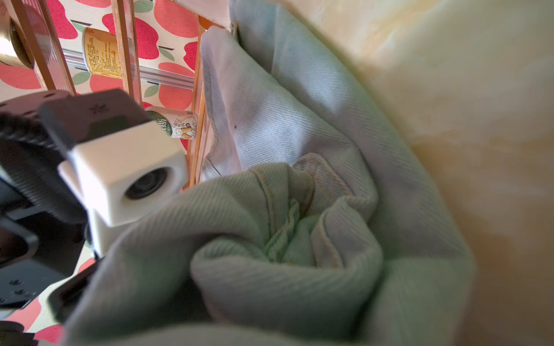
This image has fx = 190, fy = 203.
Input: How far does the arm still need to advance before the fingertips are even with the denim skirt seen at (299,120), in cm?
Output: It's 2.9 centimeters.
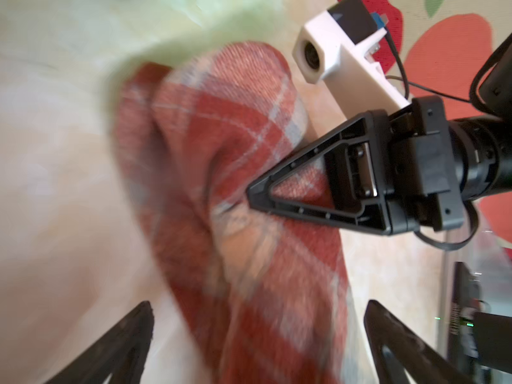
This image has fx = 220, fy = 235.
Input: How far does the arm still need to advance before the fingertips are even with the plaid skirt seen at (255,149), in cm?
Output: It's 5.2 centimeters.
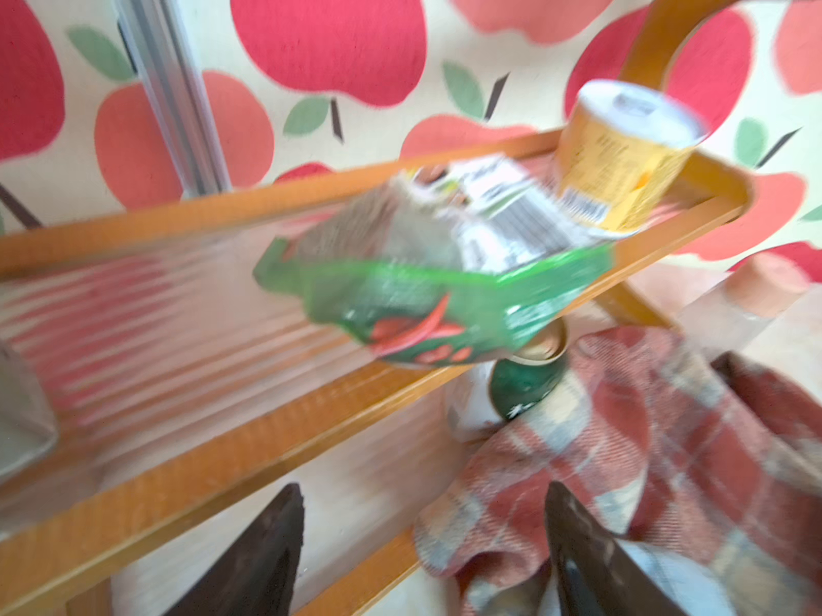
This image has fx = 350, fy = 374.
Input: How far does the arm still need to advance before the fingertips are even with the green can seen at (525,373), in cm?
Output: It's 8.8 centimeters.
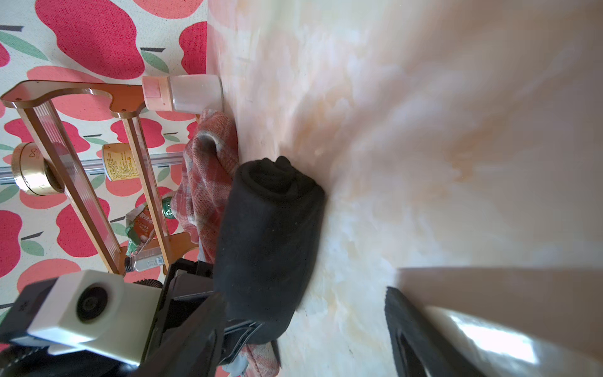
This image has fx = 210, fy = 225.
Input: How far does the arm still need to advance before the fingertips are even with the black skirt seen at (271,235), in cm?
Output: It's 3.5 centimeters.
